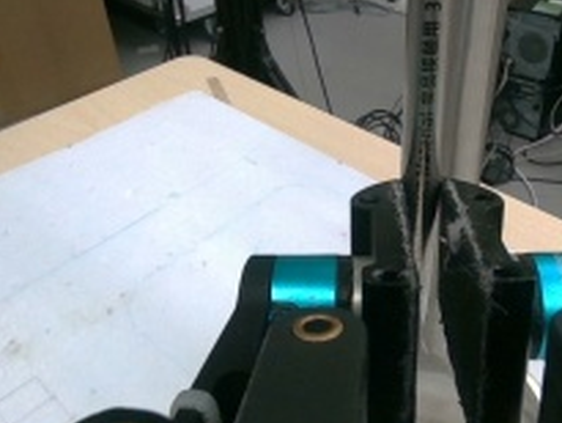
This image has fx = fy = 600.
The distance from the camera to point (47, 380) is 0.350 m.
The z-distance from the camera to point (552, 160) is 1.539 m.
The distance between the lens and point (313, 144) is 0.545 m.
